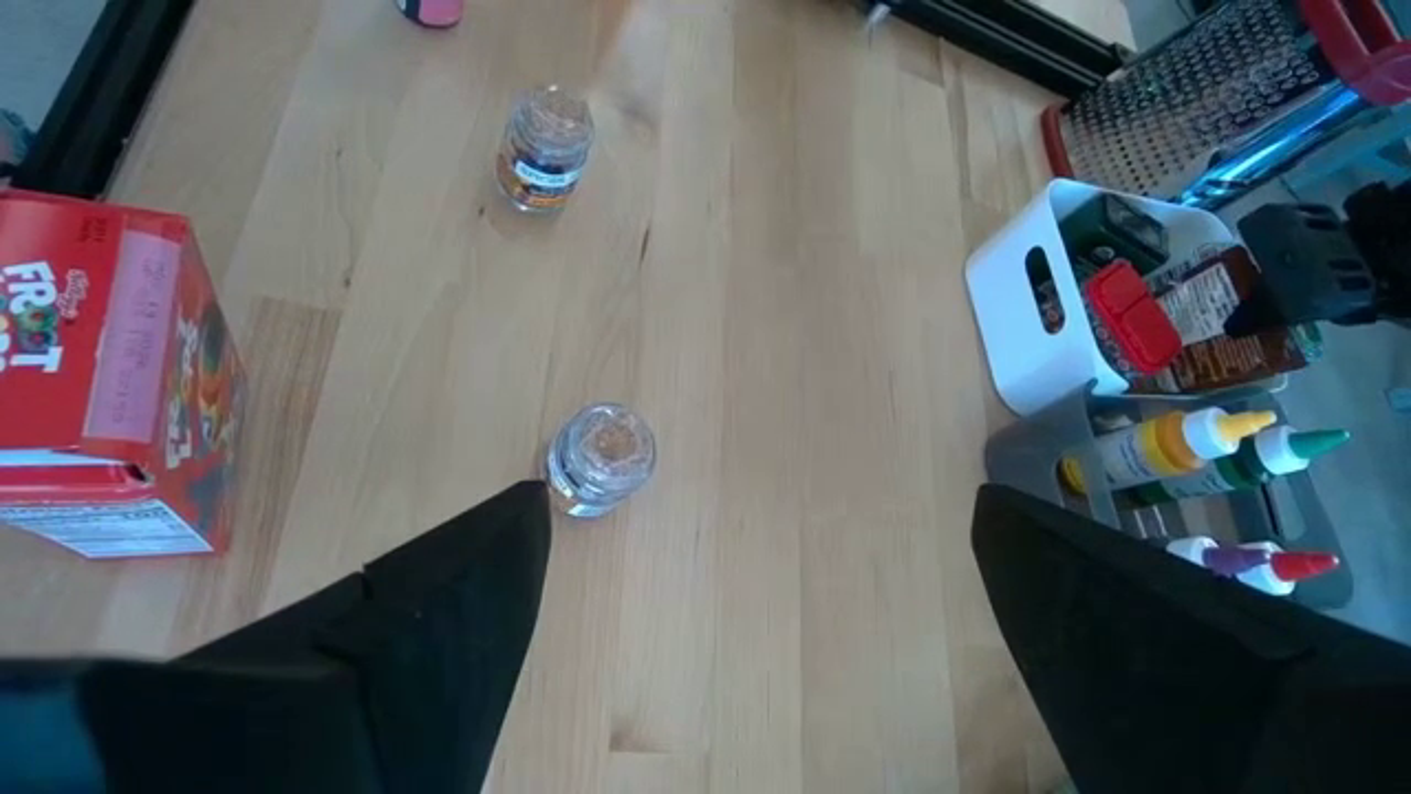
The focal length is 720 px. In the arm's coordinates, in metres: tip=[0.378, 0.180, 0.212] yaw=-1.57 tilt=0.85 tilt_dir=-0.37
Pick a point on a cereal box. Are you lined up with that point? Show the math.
Cereal box: at (100, 362)
Where the gripper would land if lowered straight down: (520, 636)
Error right in the image ≈ -0.124 m
Error up in the image ≈ 0.046 m
Image right, in the arm's axes = (cos(yaw), sin(yaw)) = (cos(-1.57), sin(-1.57)) = (0.001, -1.000)
Image up, in the arm's axes = (-sin(yaw), cos(yaw)) = (1.000, 0.001)
Move = error right × image right + error up × image up = -0.124 × (0.001, -1.000) + 0.046 × (1.000, 0.001) = (0.046, 0.124) m
Target = tip + move = (0.378, 0.180) + (0.046, 0.124) = (0.424, 0.304) m
Length of the move = √(0.046² + 0.124²) = 0.132 m
Lined up (within 0.02 m)? 0.132 ≥ 0.02, so no
